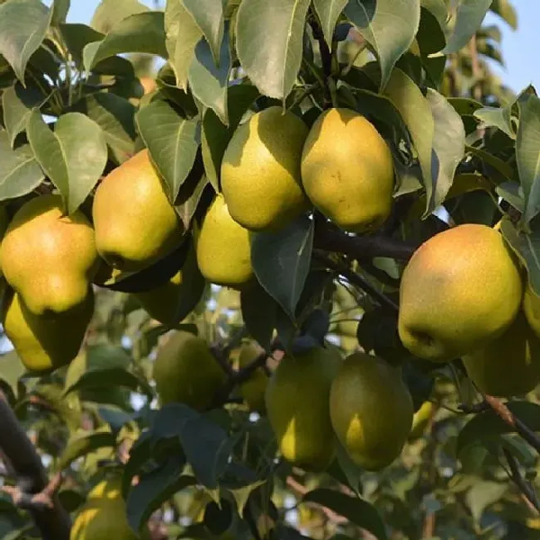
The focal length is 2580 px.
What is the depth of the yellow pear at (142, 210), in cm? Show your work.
Endpoints: (109, 172), (152, 264)
Physical size ~ 6.6 cm
Size in the image = sqrt((152 - 109)**2 + (264 - 172)**2) = 102 px
Depth = focal length * physical size / size in the image = 2580 * 6.6 / 102 = 166.9 cm
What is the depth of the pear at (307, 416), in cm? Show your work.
Endpoints: (317, 347), (308, 470)
Physical size ~ 8.7 cm
Size in the image = sqrt((317 - 308)**2 + (470 - 347)**2) = 123 px
Depth = focal length * physical size / size in the image = 2580 * 8.7 / 123 = 182.5 cm
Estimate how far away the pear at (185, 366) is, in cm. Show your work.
Endpoints: (190, 333), (190, 407)
Physical size ~ 5.9 cm
Size in the image = 407 - 333 = 74 px
Depth = focal length * physical size / size in the image = 2580 * 5.9 / 74 = 205.7 cm
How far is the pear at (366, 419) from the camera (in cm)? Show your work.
Endpoints: (370, 355), (370, 470)
Physical size ~ 8.0 cm
Size in the image = 470 - 355 = 115 px
Depth = focal length * physical size / size in the image = 2580 * 8.0 / 115 = 179.5 cm
